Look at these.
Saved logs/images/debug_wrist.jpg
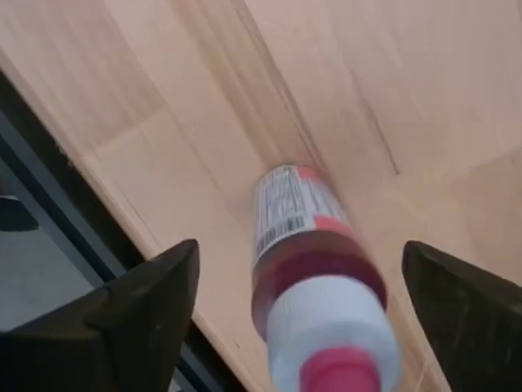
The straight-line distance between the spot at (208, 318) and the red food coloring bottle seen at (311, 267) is 11 cm.
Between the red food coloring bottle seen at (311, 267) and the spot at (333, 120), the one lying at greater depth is the spot at (333, 120).
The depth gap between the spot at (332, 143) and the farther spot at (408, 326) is 3 cm.
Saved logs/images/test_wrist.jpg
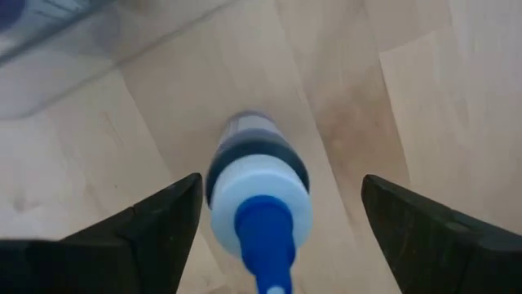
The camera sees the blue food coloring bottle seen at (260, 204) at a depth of 7 cm.
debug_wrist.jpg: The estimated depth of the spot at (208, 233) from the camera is 17 cm.
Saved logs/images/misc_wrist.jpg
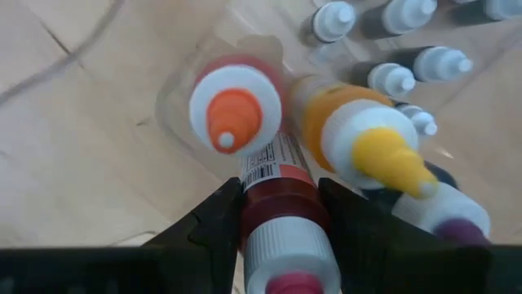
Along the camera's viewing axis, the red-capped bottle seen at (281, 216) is 8 cm out.
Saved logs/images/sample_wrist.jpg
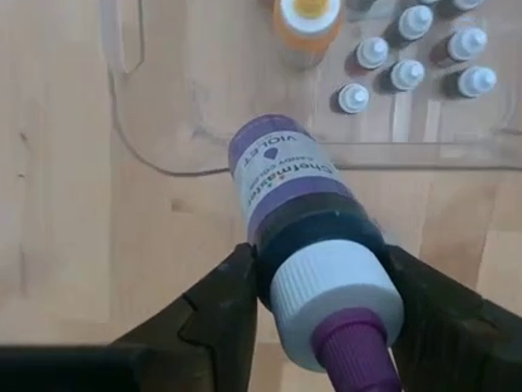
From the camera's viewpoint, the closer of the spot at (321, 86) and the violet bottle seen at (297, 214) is the violet bottle seen at (297, 214).
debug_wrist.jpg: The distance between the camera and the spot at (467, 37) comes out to 14 cm.
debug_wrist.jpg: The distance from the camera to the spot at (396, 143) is 15 cm.
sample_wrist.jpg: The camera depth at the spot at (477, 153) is 28 cm.
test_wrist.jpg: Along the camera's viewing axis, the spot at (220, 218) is 7 cm out.
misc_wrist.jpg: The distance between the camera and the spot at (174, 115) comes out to 17 cm.
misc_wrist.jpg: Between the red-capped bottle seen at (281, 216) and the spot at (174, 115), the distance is 12 cm.
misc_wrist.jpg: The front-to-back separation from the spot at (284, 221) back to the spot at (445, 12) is 8 cm.
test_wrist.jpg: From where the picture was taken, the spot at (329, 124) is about 16 cm away.
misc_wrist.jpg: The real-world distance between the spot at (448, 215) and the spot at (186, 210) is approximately 16 cm.
